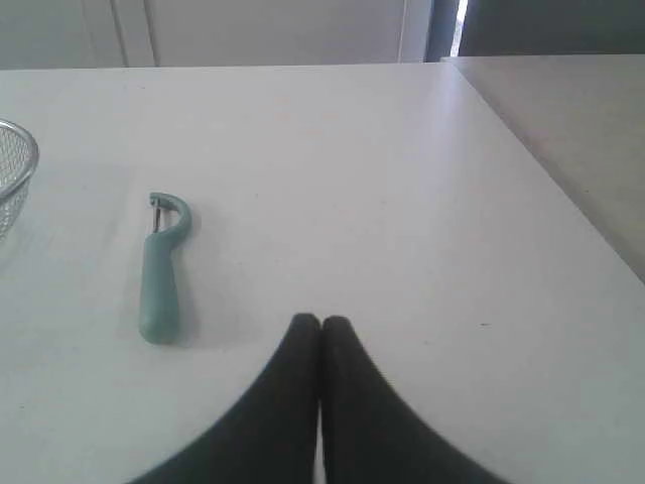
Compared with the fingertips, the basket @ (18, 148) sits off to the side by 242 mm to the left.
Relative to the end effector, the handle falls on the left.
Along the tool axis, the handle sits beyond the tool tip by 171 mm.
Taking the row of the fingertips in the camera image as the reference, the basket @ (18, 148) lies above it.
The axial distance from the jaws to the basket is 303 mm.
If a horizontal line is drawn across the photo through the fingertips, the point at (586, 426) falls below it.
